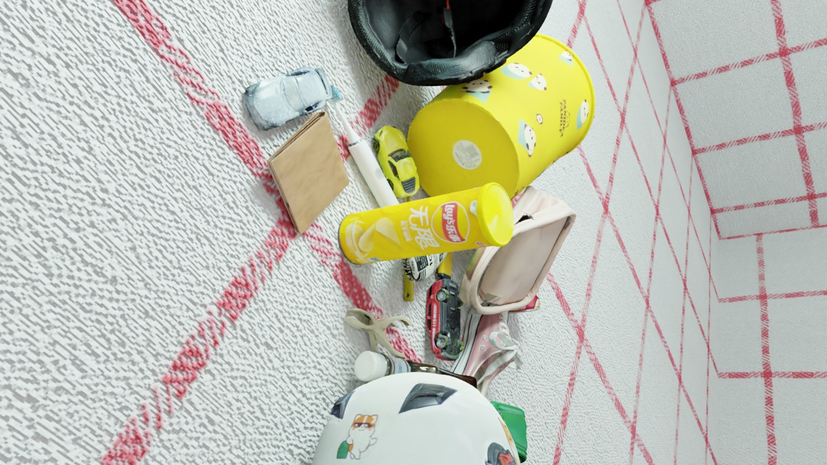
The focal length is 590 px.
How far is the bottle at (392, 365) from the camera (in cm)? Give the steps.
Opposite edges: (354, 373), (475, 378)
Real span across the line of sight: about 15.8 cm
Apparent span = sqrt((475 - 354)^2 + (378 - 373)^2) = 121 px
Distance from the camera = focal length * real span / apparent span = 590 * 15.8 / 121 = 77.0 cm
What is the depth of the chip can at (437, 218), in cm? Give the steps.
Opposite edges: (338, 235), (512, 213)
Real span across the line of sight: about 21.0 cm
Apparent span = sqrt((512 - 338)^2 + (235 - 213)^2) = 175 px
Distance from the camera = focal length * real span / apparent span = 590 * 21.0 / 175 = 70.8 cm
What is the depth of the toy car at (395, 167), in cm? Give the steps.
Opposite edges: (381, 127), (409, 200)
Real span across the line of sight: about 11.0 cm
Apparent span = sqrt((409 - 381)^2 + (200 - 127)^2) = 78 px
Distance from the camera = focal length * real span / apparent span = 590 * 11.0 / 78 = 83.2 cm
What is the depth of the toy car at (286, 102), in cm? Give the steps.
Opposite edges: (248, 112), (330, 84)
Real span across the line of sight: about 10.1 cm
Apparent span = sqrt((330 - 248)^2 + (112 - 84)^2) = 87 px
Distance from the camera = focal length * real span / apparent span = 590 * 10.1 / 87 = 68.5 cm
